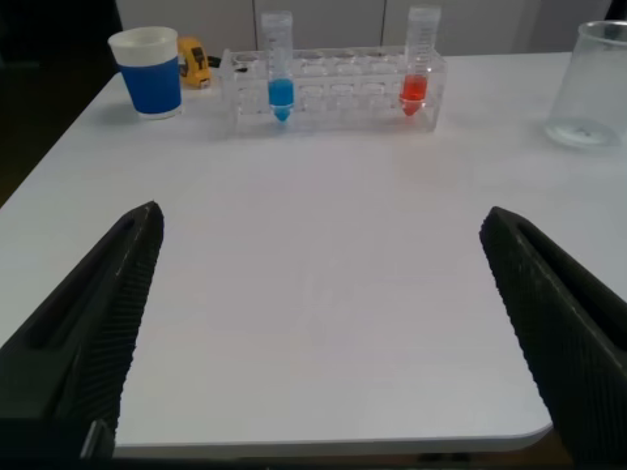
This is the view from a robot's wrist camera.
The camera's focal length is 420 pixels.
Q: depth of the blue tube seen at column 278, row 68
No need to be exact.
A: About 17 in
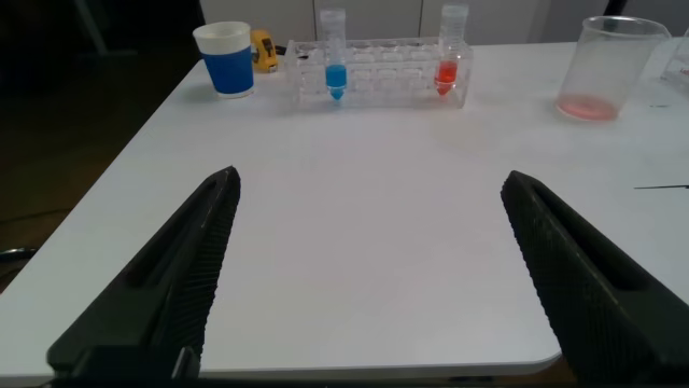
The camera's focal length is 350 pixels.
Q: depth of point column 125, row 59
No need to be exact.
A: About 111 in
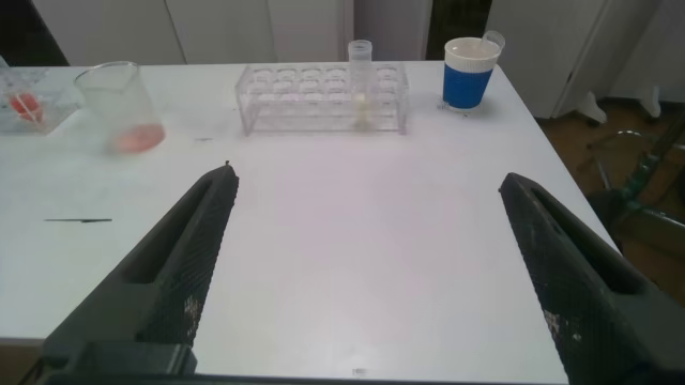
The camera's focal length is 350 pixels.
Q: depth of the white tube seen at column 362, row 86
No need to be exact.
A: About 19 in
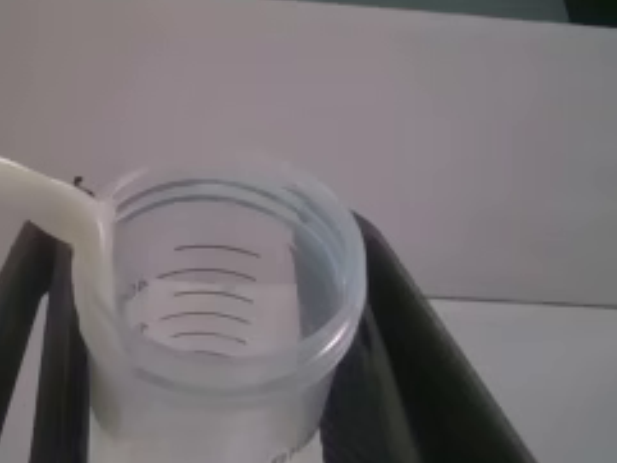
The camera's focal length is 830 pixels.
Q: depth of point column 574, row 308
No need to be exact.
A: About 54 in
